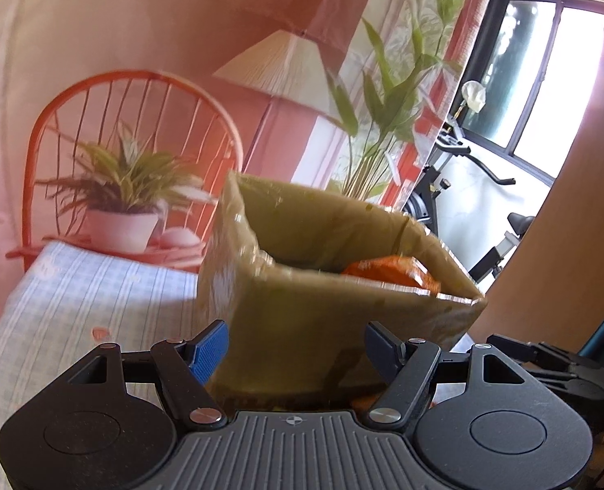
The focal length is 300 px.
Question: Find the distance between point (473,55) and the camera.
Answer: Approximately 59.9 inches

Question: Find the distance between point (406,328) and the camera.
Answer: Approximately 10.4 inches

Question: Find the distance between point (323,205) and the camera.
Answer: Approximately 15.7 inches

Question: Find the distance between point (176,102) and the camera.
Answer: Approximately 16.1 inches

Question: Find the distance between point (404,34) and the camera.
Answer: Approximately 19.9 inches

Question: Find the distance between point (463,369) and the camera.
Answer: Approximately 3.4 inches

